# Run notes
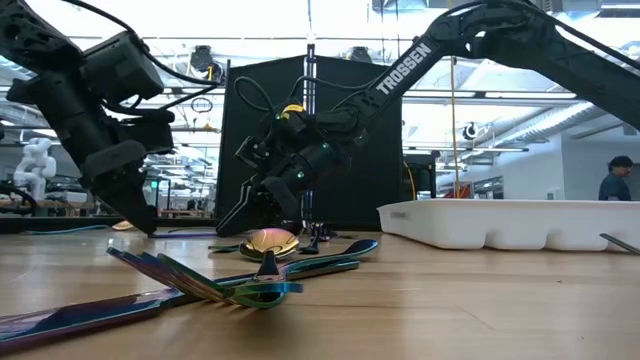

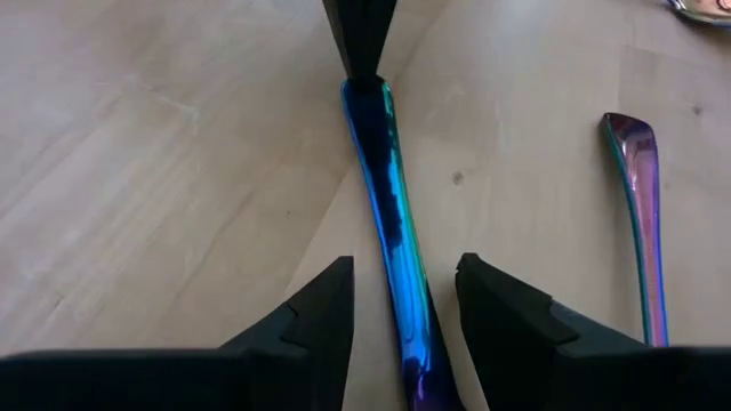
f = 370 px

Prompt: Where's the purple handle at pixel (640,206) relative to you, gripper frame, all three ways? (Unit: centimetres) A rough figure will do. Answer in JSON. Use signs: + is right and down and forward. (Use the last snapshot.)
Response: {"right_cm": 8, "down_cm": -1, "forward_cm": 2}

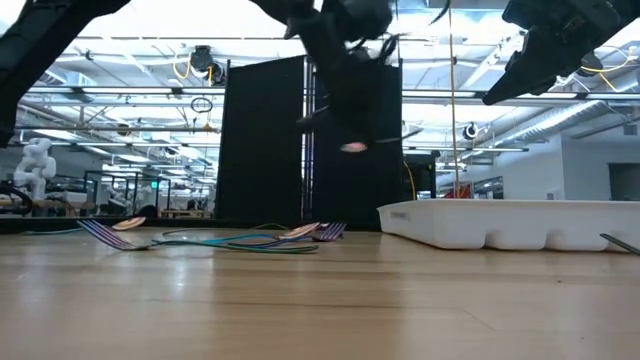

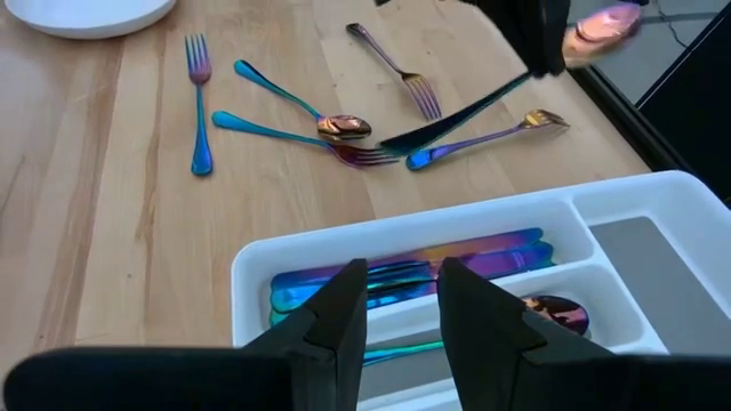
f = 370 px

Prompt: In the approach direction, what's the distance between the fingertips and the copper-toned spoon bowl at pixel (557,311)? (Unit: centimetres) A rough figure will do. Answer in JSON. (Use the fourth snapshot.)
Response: {"answer_cm": 12}

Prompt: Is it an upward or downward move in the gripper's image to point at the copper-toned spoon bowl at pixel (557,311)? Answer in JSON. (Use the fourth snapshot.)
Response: {"answer": "down"}

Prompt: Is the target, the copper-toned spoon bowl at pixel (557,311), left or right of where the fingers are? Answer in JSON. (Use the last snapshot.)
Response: {"answer": "right"}

